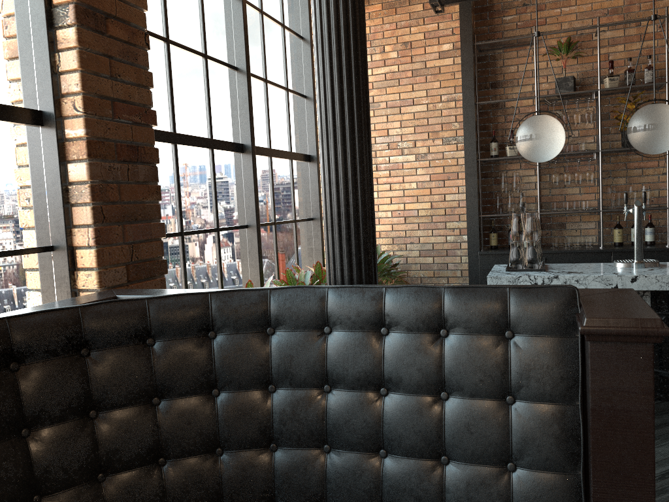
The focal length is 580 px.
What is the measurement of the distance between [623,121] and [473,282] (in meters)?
2.08

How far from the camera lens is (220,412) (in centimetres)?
174

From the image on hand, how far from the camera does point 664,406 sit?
152 inches

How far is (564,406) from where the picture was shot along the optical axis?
151 centimetres

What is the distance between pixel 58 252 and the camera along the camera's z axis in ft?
7.96

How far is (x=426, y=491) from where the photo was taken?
1593 millimetres

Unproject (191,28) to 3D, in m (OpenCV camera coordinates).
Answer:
(-0.85, -1.33, 3.46)

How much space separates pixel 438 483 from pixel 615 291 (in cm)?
77

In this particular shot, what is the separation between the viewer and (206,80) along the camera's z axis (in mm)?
3582

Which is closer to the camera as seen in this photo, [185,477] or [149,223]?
[185,477]

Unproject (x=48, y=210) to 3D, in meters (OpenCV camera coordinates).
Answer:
(-1.20, -0.17, 2.42)

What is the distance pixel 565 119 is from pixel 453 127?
106cm

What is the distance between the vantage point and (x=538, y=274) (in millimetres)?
3972

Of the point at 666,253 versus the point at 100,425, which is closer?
the point at 100,425

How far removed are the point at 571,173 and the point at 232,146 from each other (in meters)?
3.51

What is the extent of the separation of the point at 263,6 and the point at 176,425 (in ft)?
11.7

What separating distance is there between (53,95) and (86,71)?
164 millimetres

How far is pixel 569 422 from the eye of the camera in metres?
1.50

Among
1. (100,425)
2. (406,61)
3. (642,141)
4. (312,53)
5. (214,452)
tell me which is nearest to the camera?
(100,425)

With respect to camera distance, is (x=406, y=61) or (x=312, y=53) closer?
(x=312, y=53)

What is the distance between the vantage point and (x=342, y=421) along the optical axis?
170 centimetres

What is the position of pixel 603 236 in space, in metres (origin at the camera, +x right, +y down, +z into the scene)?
(2.59, -0.14, 5.58)

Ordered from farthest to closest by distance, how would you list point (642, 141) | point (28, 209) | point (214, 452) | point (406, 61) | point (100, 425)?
point (406, 61)
point (642, 141)
point (28, 209)
point (214, 452)
point (100, 425)
